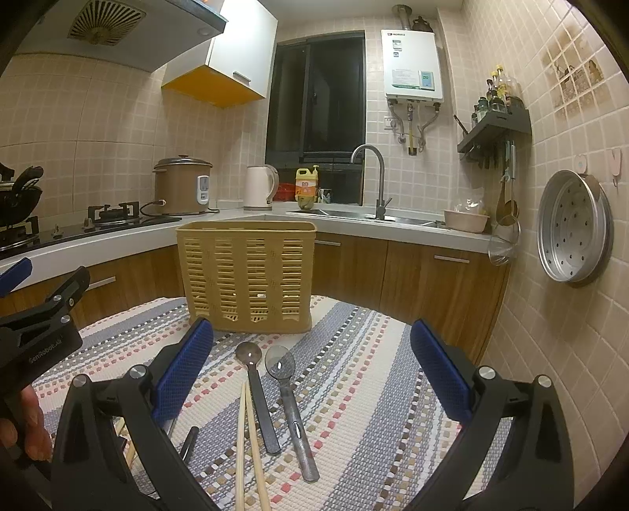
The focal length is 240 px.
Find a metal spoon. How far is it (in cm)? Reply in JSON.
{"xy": [247, 352], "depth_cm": 28.2}
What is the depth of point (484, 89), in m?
0.846
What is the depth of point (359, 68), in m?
1.274
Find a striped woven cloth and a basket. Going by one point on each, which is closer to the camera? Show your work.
Striped woven cloth: at (378, 428), depth ~ 17.8 cm
Basket: at (247, 274), depth ~ 30.0 cm
Comparison: 17.8 < 30.0
Closer: striped woven cloth
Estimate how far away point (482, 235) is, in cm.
82.8
